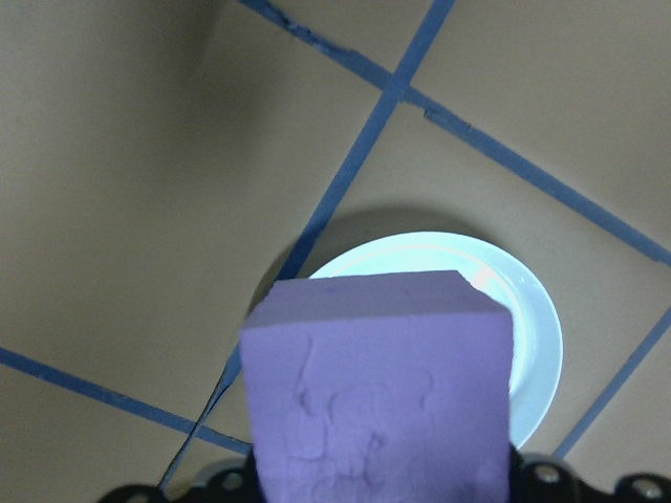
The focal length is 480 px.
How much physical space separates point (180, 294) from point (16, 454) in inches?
5.98

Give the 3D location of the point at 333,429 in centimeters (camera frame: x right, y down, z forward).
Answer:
(-0.1, 4.0, 10.9)

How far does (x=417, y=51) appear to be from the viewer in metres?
0.255

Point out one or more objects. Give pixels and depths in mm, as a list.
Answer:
- purple block [380,393]: 108 mm
- pale blue plate [533,335]: 312 mm

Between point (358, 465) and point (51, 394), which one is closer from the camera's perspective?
point (358, 465)

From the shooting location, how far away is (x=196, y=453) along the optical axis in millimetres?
318

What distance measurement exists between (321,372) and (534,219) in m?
0.226

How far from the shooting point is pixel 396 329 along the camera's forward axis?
4.17 inches

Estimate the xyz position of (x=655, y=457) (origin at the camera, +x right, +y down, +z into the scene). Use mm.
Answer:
(240, 157, 366)

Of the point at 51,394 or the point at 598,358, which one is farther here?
the point at 598,358

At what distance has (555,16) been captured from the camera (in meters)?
0.258

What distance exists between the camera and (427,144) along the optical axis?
0.271m

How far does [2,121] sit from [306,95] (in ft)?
0.495

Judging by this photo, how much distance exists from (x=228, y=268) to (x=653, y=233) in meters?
0.264

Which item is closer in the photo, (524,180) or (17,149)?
(17,149)

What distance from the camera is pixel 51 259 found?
0.262m

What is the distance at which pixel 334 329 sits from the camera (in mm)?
106

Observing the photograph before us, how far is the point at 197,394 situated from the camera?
298 mm
